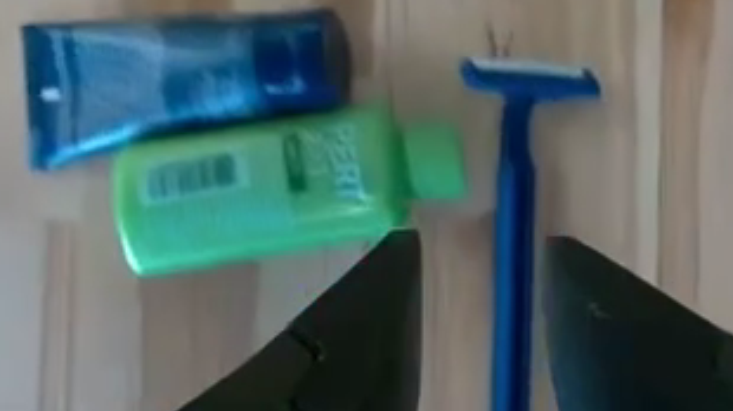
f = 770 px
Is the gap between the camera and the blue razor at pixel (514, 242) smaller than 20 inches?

yes

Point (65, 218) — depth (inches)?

9.4 inches

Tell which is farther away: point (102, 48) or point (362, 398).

point (102, 48)

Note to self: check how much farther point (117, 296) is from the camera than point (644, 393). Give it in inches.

6.6 inches

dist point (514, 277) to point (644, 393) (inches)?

6.1 inches

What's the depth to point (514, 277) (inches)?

8.8 inches

